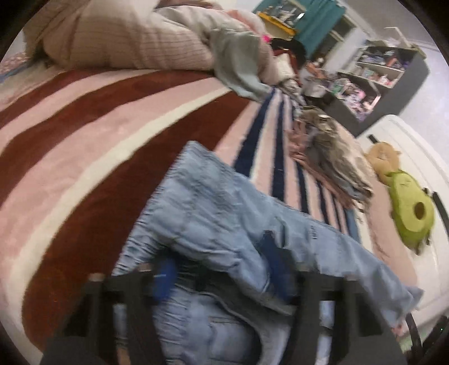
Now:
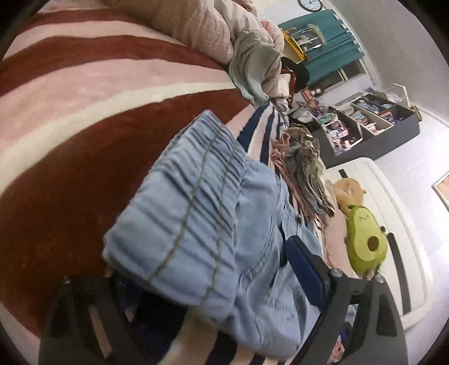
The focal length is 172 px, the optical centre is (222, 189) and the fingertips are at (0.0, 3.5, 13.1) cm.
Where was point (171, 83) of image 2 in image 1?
[139, 128]
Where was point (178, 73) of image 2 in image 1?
[148, 110]
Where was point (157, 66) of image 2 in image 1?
[120, 115]
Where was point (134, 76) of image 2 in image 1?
[96, 142]
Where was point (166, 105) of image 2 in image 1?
[137, 159]
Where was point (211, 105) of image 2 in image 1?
[198, 128]
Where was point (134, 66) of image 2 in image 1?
[94, 129]
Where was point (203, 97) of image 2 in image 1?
[186, 123]
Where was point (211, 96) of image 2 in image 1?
[196, 116]
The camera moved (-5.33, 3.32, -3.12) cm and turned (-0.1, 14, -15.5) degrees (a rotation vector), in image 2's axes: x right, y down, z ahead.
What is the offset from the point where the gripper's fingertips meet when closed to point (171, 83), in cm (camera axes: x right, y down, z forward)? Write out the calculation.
In image 1: (139, 128)
Lens distortion: large, but it mostly cancels out here
Corrected for the turn = (139, 128) rotated by (0.1, -14, 15.5) degrees = (104, 89)
Shift in x = 104 - 171 = -67 px
Pixels from centre = 104 - 222 = -118 px
Depth = (focal length · move right - pixels from centre · move ahead) / shift = (172 · (-5.33) - (-118) · (-3.12)) / (-67) = (-916.76 - 368.16) / (-67) = -1284.92 / (-67) = 19.2 cm
Right of the camera ≈ -6.9 cm
Down from the camera ≈ -14.2 cm
From the fingertips = (right, down, depth) - fingertips = (-6.9, -14.2, 19.2) - (0.0, 3.5, 13.1) = (-6.9, -17.7, 6.1) cm
If I closed now, would that point be between the fingertips? no
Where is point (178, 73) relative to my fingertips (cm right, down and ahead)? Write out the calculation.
In image 1: (148, 110)
Lens distortion: large, but it mostly cancels out here
Corrected for the turn = (148, 110) rotated by (0.1, -14, 15.5) degrees = (121, 74)
Shift in x = 121 - 178 = -57 px
Pixels from centre = 121 - 222 = -101 px
Depth = (focal length · move right - pixels from centre · move ahead) / shift = (172 · (-5.33) - (-101) · (-3.12)) / (-57) = (-916.76 - 315.12) / (-57) = -1231.88 / (-57) = 21.6 cm
Right of the camera ≈ -6.8 cm
Down from the camera ≈ -17.8 cm
From the fingertips = (right, down, depth) - fingertips = (-6.8, -17.8, 21.6) - (0.0, 3.5, 13.1) = (-6.8, -21.3, 8.5) cm
If I closed now, would that point be between the fingertips? no
